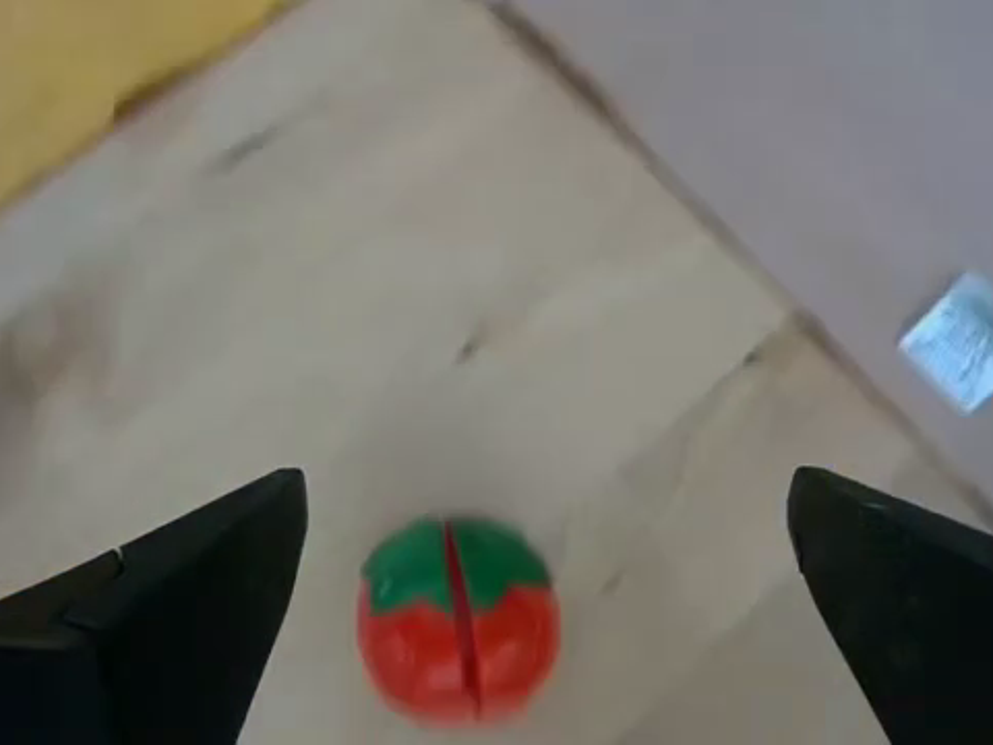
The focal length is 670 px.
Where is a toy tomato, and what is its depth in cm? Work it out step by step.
Position in the image: (458, 607)
Endpoints: (358, 620), (557, 620)
Apparent size = 557 - 358 = 199 px
Actual size ≈ 4.0 cm
Depth = focal length × actual size / apparent size = 670 × 4.0 / 199 = 13.5 cm
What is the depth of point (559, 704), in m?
0.149
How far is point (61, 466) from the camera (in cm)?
15.0
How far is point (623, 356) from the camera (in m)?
0.166
